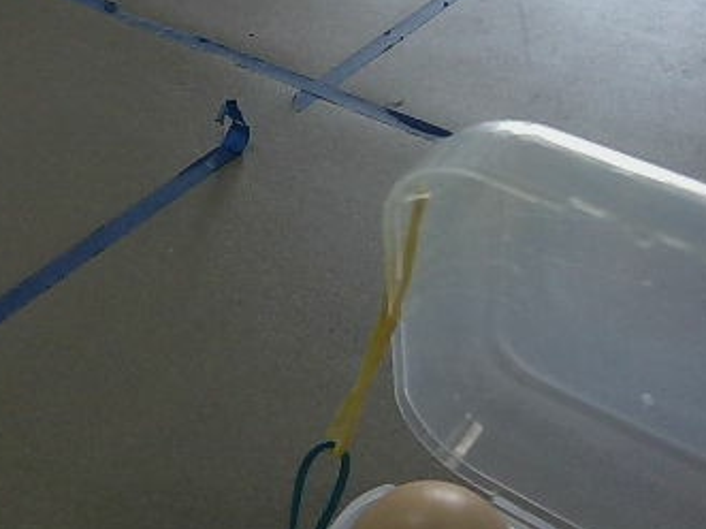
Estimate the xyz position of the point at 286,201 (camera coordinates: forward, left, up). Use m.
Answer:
(0.390, 0.026, 0.025)

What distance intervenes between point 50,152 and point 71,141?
0.011 m

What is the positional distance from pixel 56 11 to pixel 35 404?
0.894 ft

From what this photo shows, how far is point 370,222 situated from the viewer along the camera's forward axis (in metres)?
0.381

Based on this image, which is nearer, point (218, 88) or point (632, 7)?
point (218, 88)

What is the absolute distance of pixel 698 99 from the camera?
453 millimetres

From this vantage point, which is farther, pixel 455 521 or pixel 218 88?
pixel 218 88

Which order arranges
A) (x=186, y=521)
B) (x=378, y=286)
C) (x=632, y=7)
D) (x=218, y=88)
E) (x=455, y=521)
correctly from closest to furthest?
1. (x=455, y=521)
2. (x=186, y=521)
3. (x=378, y=286)
4. (x=218, y=88)
5. (x=632, y=7)

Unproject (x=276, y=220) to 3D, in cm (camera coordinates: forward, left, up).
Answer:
(38.1, 2.9, 1.7)

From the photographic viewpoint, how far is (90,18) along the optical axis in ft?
1.661

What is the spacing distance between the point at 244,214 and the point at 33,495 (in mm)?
138

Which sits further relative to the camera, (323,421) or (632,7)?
(632,7)

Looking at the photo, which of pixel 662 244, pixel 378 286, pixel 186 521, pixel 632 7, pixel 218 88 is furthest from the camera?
pixel 632 7

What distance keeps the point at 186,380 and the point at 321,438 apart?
0.159ft

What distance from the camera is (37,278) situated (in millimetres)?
354

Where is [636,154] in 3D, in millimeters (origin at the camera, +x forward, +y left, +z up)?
(419, -121, 47)

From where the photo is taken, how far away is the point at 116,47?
48.3 cm

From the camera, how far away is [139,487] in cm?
28.7

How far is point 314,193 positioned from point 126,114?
4.02 inches

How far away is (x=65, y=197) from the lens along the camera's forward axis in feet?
1.281

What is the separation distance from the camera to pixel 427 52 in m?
0.485

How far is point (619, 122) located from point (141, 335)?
232mm

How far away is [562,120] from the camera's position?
43.9cm
